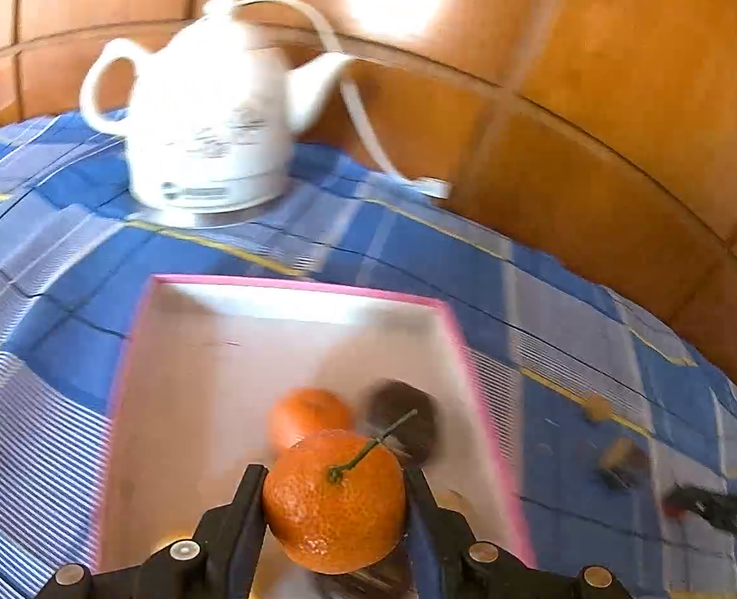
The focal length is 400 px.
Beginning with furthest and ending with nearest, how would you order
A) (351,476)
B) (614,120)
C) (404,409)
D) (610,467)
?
(614,120) > (610,467) > (404,409) > (351,476)

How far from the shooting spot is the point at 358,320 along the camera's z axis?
259 mm

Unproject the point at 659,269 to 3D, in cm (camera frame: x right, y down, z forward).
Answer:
(41.6, -6.5, 45.3)

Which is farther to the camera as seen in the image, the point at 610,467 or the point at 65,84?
the point at 65,84

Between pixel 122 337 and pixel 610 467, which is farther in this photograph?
pixel 610 467

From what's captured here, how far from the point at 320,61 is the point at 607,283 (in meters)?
0.457

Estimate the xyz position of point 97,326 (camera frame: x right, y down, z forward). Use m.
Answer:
(-0.171, 0.010, 0.208)

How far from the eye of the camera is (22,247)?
22.9 centimetres

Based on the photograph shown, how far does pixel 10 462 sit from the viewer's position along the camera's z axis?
0.125 m

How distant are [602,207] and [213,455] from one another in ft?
1.638

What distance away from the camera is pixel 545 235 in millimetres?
477

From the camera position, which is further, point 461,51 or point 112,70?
point 112,70

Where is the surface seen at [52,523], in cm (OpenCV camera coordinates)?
(-14.8, 9.8, 11.6)

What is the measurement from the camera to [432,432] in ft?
0.634

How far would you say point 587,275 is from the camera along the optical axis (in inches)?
19.44

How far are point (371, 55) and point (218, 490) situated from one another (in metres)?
0.441

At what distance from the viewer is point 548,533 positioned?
195 millimetres

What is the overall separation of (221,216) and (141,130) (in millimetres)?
107

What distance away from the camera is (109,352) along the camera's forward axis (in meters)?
0.198

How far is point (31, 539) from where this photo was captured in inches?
4.15

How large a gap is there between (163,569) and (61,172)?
16.75 inches

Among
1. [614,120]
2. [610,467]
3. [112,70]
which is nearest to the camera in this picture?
[610,467]

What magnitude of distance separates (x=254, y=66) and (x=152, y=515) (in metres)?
0.306
